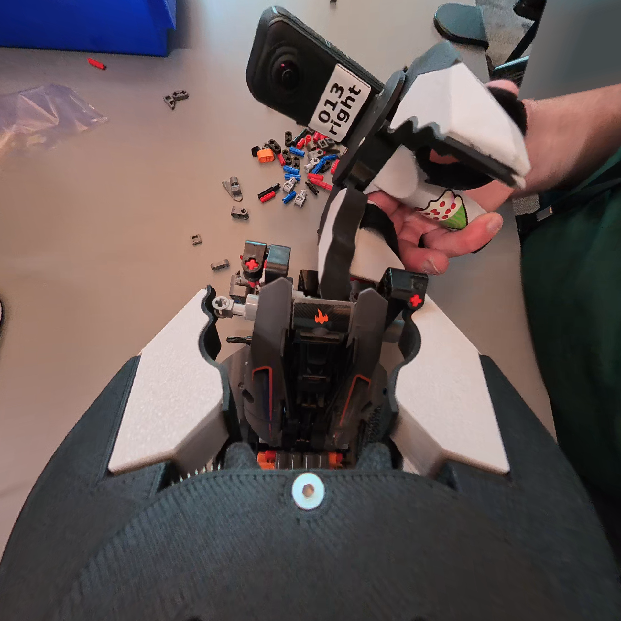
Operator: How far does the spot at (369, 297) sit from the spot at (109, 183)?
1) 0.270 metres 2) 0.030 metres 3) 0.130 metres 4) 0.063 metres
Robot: 1
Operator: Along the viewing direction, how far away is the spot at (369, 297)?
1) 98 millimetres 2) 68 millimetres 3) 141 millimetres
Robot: 1
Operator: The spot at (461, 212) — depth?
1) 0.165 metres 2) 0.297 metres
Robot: 1
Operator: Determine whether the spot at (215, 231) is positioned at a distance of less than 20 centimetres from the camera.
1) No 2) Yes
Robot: 1
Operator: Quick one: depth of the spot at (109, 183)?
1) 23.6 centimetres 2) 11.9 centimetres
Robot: 1
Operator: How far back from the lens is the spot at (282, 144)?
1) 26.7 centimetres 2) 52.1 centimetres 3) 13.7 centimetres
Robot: 1
